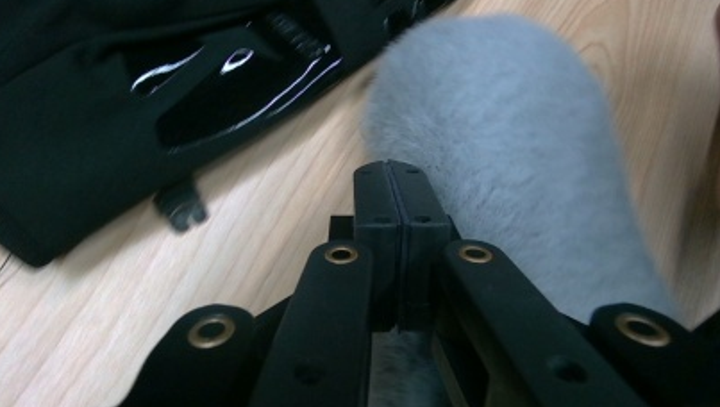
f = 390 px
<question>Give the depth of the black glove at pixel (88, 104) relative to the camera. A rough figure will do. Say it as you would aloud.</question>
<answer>five inches</answer>
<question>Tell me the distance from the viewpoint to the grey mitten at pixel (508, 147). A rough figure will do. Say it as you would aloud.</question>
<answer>four inches</answer>
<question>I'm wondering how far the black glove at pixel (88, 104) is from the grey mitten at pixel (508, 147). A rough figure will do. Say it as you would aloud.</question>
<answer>five inches</answer>
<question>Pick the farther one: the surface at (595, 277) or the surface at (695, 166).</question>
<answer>the surface at (695, 166)</answer>
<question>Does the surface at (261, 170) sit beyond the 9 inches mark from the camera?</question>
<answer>no</answer>
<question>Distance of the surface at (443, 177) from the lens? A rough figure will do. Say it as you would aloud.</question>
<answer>four inches</answer>
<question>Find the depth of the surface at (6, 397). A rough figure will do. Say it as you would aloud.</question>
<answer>four inches</answer>
